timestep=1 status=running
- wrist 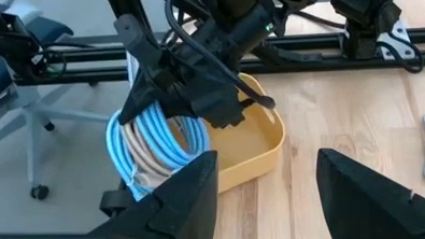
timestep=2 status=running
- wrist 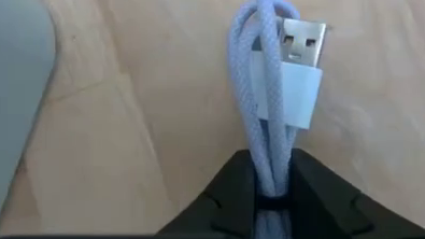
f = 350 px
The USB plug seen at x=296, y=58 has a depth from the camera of 94 mm.
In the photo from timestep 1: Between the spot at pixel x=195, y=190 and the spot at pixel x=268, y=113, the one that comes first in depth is the spot at pixel x=195, y=190.
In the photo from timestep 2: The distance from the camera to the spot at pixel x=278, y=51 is 90 mm.
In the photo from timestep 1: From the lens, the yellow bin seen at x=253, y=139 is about 528 mm away.
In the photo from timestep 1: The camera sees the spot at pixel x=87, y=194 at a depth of 1444 mm.
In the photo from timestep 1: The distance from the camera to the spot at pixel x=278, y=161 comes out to 503 mm.
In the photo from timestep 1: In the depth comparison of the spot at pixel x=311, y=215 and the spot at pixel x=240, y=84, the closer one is the spot at pixel x=240, y=84.
